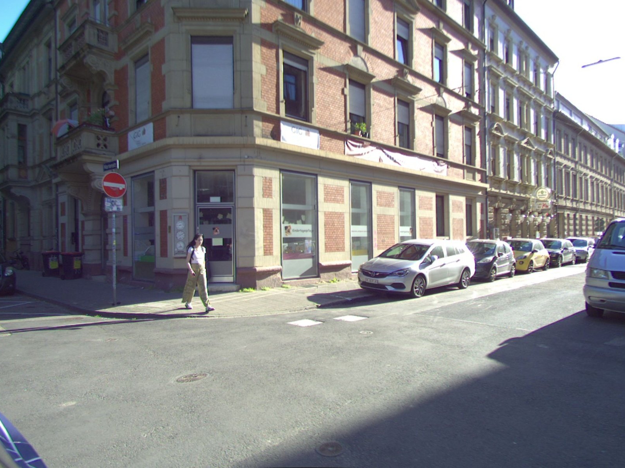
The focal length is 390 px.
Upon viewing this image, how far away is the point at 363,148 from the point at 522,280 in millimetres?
6988

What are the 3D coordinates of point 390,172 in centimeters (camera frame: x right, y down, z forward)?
(317, -242, 1580)

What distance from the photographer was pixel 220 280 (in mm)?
11335

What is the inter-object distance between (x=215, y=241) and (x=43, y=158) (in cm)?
1363

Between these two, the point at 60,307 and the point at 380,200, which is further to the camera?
the point at 380,200

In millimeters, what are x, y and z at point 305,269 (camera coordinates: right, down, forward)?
(-219, 1120, 12527)

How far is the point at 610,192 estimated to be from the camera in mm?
46991

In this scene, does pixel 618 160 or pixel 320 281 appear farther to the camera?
pixel 618 160

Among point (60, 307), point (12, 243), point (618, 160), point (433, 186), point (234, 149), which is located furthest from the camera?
point (618, 160)

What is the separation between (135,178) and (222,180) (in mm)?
2816

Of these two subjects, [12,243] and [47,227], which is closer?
[47,227]

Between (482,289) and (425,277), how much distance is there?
64.9 inches

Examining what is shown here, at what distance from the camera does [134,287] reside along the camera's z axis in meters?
11.9

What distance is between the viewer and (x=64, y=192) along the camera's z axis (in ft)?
55.4

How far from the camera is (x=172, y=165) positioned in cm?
1101

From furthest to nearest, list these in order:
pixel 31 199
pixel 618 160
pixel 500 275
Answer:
pixel 618 160, pixel 31 199, pixel 500 275

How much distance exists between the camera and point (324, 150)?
1292 cm

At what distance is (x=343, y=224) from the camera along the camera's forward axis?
1382 centimetres

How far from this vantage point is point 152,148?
11.5 m

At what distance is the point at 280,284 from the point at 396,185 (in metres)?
7.10

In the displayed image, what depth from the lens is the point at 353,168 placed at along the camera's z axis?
14269 mm

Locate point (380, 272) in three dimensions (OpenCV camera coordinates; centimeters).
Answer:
(182, 99, 1039)

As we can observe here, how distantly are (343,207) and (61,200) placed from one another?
12766 mm
